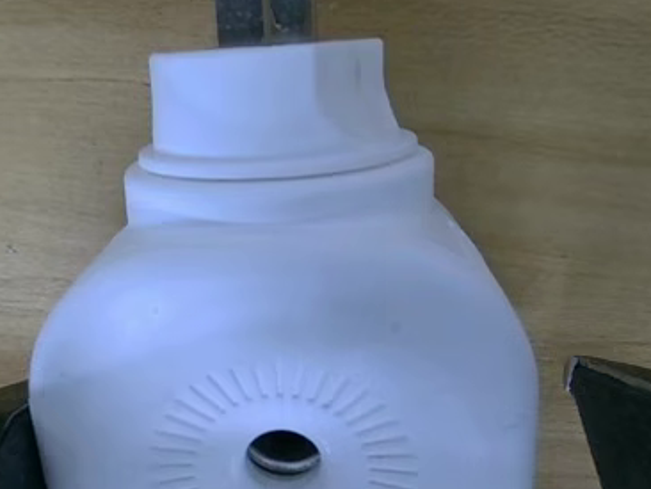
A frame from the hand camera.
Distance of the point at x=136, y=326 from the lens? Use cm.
7.1 cm
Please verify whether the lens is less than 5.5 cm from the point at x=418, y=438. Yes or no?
No
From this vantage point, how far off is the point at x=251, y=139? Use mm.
72 mm
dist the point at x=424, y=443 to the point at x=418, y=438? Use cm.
0.1 cm
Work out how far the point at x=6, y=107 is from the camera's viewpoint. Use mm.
97 mm
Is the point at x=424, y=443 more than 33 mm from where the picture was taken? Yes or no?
Yes
